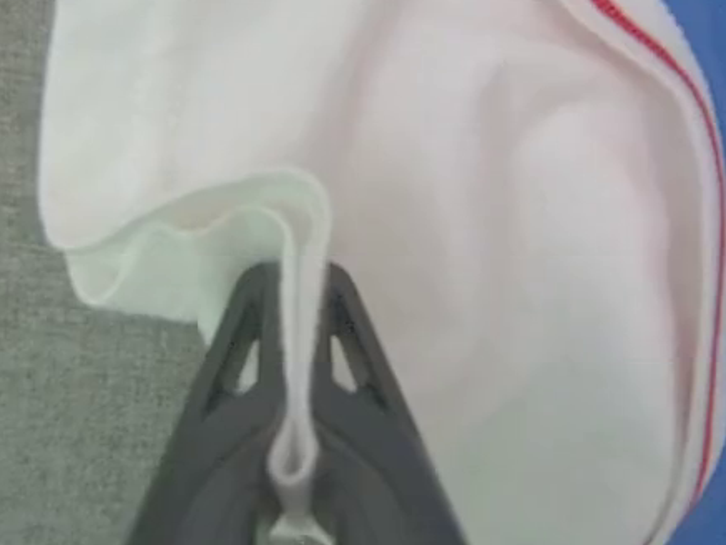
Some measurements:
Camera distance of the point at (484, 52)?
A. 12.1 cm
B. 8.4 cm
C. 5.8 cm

A

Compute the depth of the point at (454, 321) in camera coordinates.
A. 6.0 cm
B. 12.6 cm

B

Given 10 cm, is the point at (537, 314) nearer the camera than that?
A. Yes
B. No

B

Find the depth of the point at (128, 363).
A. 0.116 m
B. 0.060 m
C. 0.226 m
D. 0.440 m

A

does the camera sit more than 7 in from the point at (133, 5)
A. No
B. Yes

A

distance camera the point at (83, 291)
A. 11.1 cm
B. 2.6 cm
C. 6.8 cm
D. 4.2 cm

A

